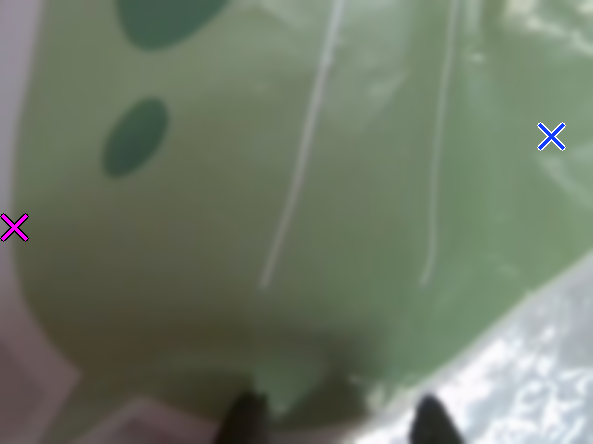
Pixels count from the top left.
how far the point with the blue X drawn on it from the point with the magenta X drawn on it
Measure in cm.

~8.7 centimetres

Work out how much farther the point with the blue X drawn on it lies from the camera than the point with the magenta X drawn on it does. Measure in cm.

~2.2 centimetres

